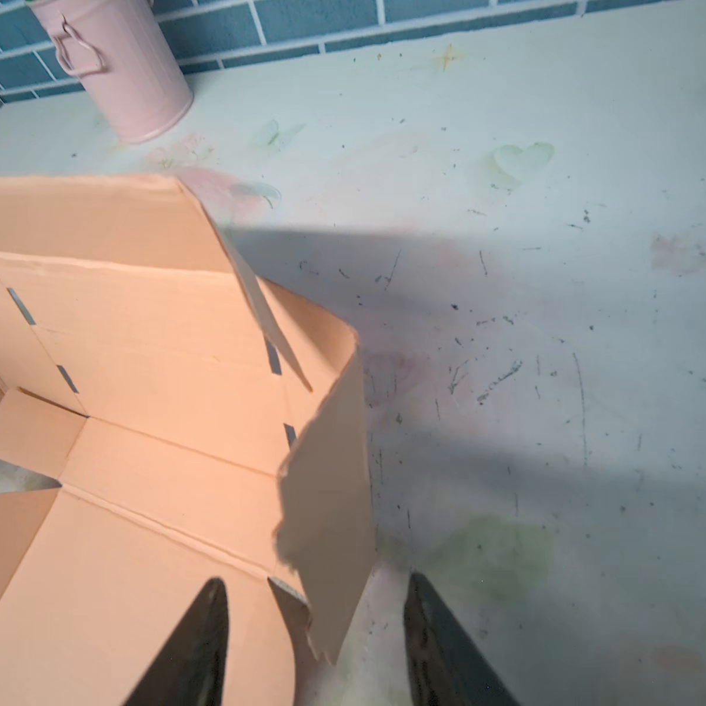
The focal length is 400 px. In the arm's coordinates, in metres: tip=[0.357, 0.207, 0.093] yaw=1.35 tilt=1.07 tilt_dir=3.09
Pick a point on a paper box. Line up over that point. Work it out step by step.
Paper box: pixel (101, 354)
Spot straight below the gripper: (365, 617)
Error right in the image ≈ -0.104 m
Error up in the image ≈ 0.098 m
Image right, in the arm's axes = (cos(yaw), sin(yaw)) = (cos(1.35), sin(1.35)) = (0.219, 0.976)
Image up, in the arm's axes = (-sin(yaw), cos(yaw)) = (-0.976, 0.219)
Move = error right · image right + error up · image up = -0.104 · (0.219, 0.976) + 0.098 · (-0.976, 0.219) = (-0.118, -0.080) m
New position = tip + move = (0.357, 0.207) + (-0.118, -0.080) = (0.239, 0.127) m
Length of the move = √((-0.118)² + (-0.080)²) = 0.143 m
Lined up before the move (within 0.02 m)? 0.143 ≥ 0.02, so no
